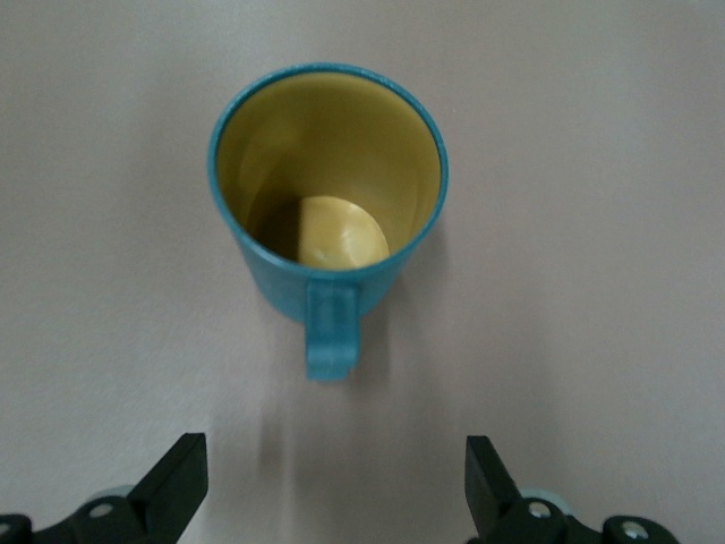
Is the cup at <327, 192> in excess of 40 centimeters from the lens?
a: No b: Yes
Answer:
a: No
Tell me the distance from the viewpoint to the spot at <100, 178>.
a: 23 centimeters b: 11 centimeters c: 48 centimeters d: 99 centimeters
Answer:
a: 23 centimeters
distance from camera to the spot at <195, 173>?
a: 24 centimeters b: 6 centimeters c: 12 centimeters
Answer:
a: 24 centimeters
